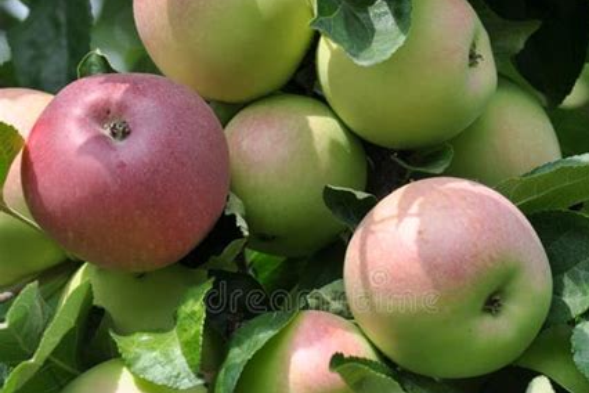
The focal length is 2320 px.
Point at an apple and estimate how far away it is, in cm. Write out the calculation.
Position in the image: (447, 277)
Edges: (358, 227), (538, 330)
Apparent size = sqrt((538 - 358)^2 + (330 - 227)^2) = 207 px
Physical size: about 7.0 cm
Distance from the camera = focal length * physical size / apparent size = 2320 * 7.0 / 207 = 78.5 cm
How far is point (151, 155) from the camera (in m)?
0.810
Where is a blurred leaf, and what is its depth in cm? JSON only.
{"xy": [53, 14], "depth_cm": 103.6}
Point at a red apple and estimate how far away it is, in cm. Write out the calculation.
Position in the image: (127, 170)
Edges: (25, 162), (227, 181)
Apparent size = sqrt((227 - 25)^2 + (181 - 162)^2) = 203 px
Physical size: about 7.1 cm
Distance from the camera = focal length * physical size / apparent size = 2320 * 7.1 / 203 = 81.1 cm
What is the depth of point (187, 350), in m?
0.779
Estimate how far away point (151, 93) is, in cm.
82.1
